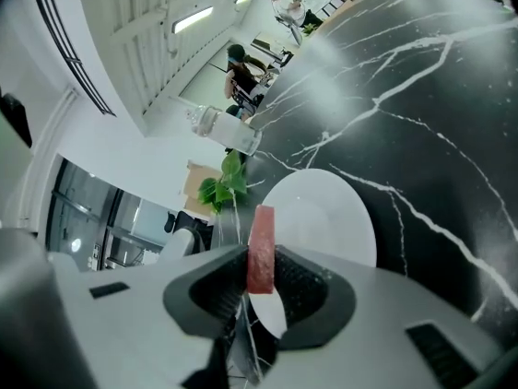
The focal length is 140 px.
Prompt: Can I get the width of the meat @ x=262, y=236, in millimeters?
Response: 19mm.

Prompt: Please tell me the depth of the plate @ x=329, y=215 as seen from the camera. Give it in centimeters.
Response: 9.8cm.

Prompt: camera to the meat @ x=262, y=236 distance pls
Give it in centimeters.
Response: 10.3cm.

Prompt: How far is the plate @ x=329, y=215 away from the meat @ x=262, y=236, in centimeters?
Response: 5.4cm.

